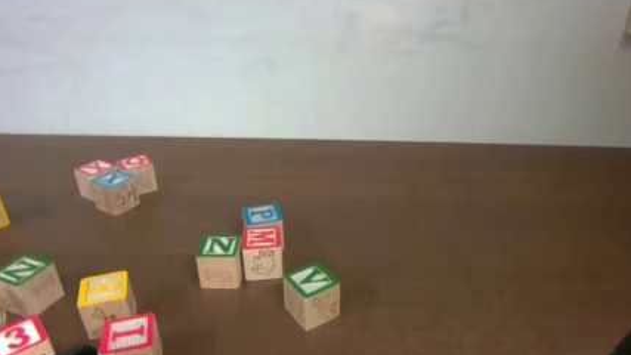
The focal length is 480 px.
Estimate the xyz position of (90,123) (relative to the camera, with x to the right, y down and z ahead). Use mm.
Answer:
(-293, -70, 644)

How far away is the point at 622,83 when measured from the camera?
57.3 centimetres

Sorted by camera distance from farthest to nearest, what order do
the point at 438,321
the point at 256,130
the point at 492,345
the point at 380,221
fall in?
the point at 256,130, the point at 380,221, the point at 438,321, the point at 492,345

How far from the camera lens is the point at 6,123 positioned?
2.136ft

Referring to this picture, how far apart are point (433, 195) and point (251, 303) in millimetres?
237

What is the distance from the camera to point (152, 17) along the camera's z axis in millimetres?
574

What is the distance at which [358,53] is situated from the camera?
58.0cm

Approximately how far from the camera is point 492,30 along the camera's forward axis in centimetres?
55.6

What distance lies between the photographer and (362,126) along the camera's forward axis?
24.52 inches

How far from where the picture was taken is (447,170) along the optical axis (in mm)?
551

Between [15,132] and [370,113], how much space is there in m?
0.47

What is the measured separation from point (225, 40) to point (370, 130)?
8.25 inches

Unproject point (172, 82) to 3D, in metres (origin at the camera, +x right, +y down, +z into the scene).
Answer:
(-0.177, -0.118, 0.610)

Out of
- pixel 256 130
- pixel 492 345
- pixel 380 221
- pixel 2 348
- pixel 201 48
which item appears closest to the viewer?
pixel 2 348

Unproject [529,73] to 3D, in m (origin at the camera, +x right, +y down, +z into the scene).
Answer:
(0.262, -0.127, 0.576)

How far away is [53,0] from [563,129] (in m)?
0.64

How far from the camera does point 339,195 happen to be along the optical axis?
0.50 meters

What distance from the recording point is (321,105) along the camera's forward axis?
0.61 m

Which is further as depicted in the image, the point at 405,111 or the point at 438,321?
the point at 405,111

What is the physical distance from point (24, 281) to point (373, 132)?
42.1 centimetres

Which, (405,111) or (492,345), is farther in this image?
(405,111)

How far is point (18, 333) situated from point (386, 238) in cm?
28.4

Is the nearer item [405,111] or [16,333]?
[16,333]
